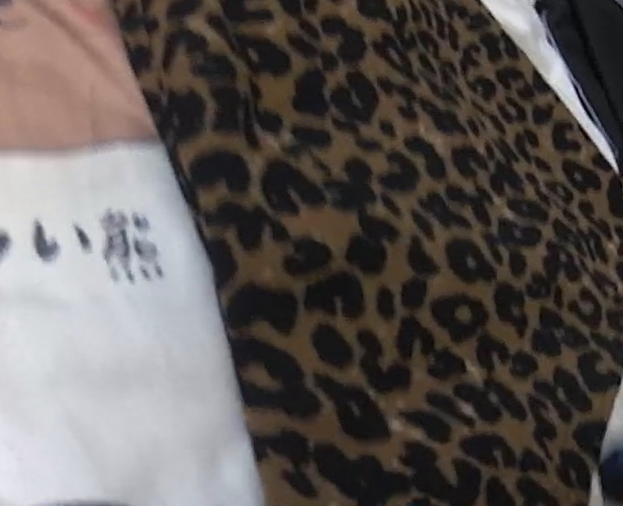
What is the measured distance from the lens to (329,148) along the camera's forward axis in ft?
0.905

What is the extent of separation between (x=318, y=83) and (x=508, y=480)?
20.3 centimetres

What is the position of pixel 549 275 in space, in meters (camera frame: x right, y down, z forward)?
(0.122, 0.009, 0.296)

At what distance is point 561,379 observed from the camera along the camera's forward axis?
0.272m

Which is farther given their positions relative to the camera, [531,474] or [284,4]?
[284,4]

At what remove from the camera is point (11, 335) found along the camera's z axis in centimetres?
17.6

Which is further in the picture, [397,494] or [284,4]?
[284,4]

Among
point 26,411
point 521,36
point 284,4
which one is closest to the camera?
point 26,411

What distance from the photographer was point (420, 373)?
0.231m

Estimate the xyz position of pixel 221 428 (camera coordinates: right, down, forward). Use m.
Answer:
(-0.031, 0.057, 0.195)

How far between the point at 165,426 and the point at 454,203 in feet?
0.585

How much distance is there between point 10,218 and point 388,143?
0.591 feet

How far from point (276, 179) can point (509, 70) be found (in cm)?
23.5

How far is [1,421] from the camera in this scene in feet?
0.529

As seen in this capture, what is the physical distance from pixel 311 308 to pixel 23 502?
0.117 m

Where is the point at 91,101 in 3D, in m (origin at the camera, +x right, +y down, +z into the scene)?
(-0.091, -0.065, 0.234)

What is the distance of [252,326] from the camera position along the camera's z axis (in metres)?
0.196

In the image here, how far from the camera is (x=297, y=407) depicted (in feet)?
0.625

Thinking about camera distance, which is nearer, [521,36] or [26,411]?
[26,411]

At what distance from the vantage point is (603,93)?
46.5 centimetres

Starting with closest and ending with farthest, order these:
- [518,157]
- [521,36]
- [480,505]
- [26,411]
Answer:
1. [26,411]
2. [480,505]
3. [518,157]
4. [521,36]

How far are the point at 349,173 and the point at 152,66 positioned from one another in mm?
98

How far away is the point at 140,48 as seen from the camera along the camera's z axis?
0.235 m
